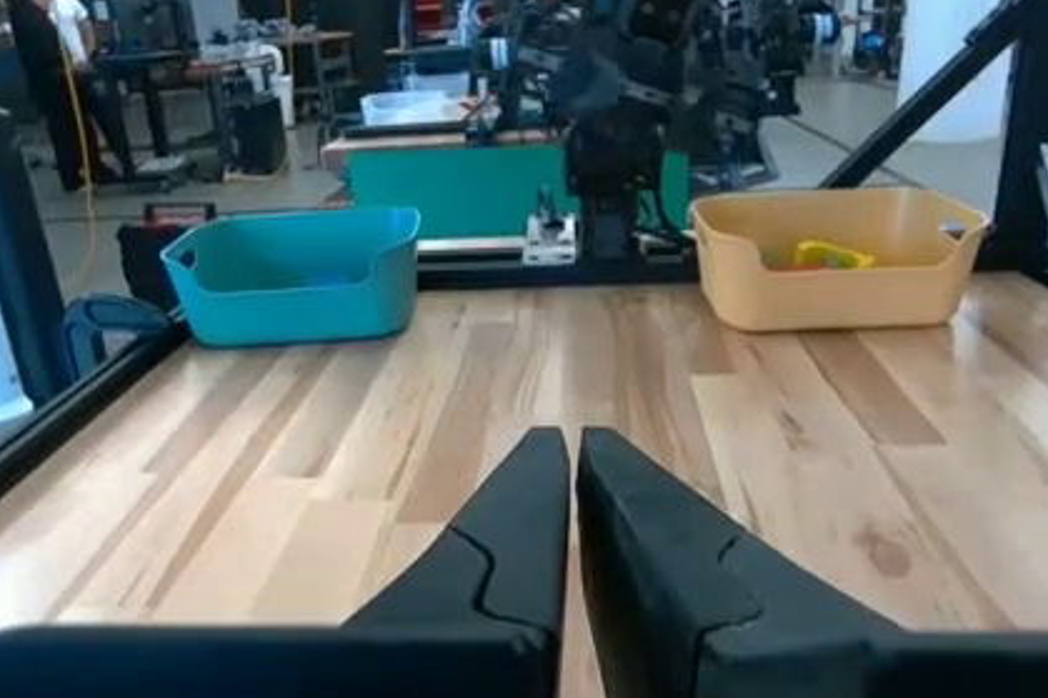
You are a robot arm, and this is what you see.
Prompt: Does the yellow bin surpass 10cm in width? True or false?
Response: true

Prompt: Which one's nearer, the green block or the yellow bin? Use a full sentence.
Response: Out of the green block and the yellow bin, closest to the camera is the yellow bin.

